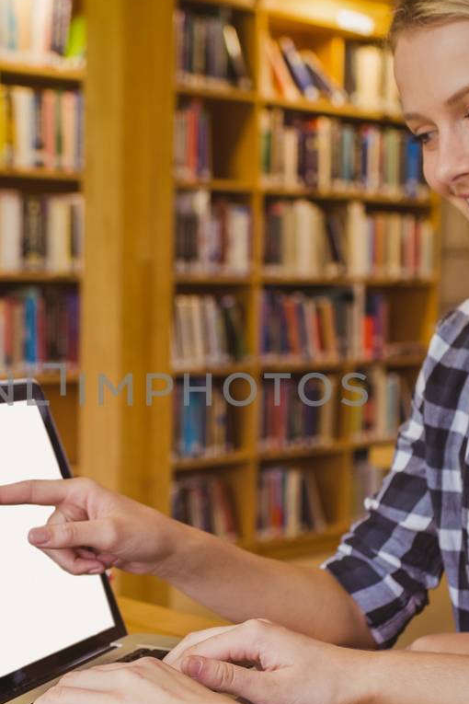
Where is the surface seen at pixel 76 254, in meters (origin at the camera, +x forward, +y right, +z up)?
(4.54, -0.57, 0.35)

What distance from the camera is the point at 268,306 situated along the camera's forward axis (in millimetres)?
5199

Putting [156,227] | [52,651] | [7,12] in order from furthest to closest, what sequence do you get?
[7,12], [156,227], [52,651]

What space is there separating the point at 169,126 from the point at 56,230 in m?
1.04

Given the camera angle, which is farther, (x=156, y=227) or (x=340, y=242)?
(x=340, y=242)

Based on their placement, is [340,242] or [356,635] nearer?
[356,635]

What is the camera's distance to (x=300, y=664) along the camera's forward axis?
39.8 inches

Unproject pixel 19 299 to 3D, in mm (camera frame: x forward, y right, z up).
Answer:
(4431, -759, 185)

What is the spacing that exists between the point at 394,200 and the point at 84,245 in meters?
2.64

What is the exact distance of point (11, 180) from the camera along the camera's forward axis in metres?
4.57

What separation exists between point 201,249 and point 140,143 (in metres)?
1.37

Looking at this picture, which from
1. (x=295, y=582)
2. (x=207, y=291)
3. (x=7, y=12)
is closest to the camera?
(x=295, y=582)

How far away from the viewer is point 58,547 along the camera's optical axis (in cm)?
109

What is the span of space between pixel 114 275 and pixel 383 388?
8.28 feet

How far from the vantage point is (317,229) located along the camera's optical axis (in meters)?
5.41

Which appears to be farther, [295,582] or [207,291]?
[207,291]

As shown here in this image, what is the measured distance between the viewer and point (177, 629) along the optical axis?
1376mm

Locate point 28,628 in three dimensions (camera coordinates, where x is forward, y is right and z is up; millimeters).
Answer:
(1089, -180, -242)

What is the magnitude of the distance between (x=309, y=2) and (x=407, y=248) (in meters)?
1.23

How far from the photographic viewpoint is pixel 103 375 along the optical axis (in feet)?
11.5

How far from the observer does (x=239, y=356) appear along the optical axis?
16.5ft

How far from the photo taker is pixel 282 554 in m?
5.20

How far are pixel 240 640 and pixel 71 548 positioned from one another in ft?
0.61
